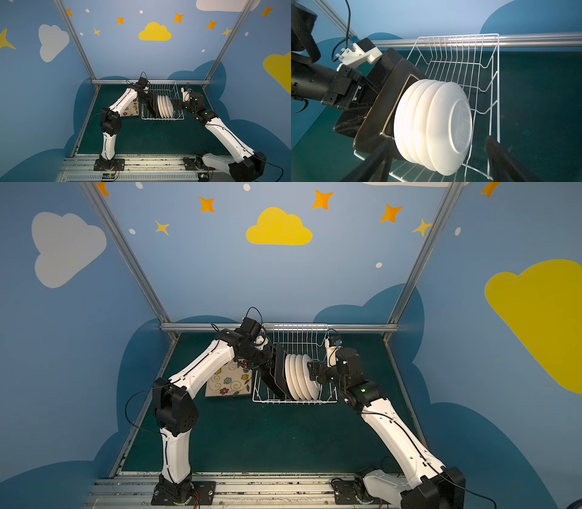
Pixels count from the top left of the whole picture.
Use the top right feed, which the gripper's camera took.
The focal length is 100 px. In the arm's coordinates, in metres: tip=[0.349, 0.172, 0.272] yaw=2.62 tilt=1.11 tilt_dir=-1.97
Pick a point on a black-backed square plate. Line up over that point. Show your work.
Black-backed square plate: at (346, 124)
Where the gripper would land: (453, 155)
Error right in the picture ≈ -0.198 m
Error up in the picture ≈ 0.043 m
Picture right, in the arm's axes = (cos(yaw), sin(yaw)) = (cos(2.62), sin(2.62)) = (-0.867, 0.498)
Picture up, in the arm's axes = (-sin(yaw), cos(yaw)) = (-0.498, -0.867)
Move = error right · picture right + error up · picture up = -0.198 · (-0.867, 0.498) + 0.043 · (-0.498, -0.867) = (0.150, -0.136) m
New position = tip + move = (0.349, 0.172) + (0.150, -0.136) = (0.499, 0.036) m
Length of the move = √(0.150² + (-0.136)²) = 0.202 m
Lined up before the move (within 0.02 m)? 0.202 ≥ 0.02, so no
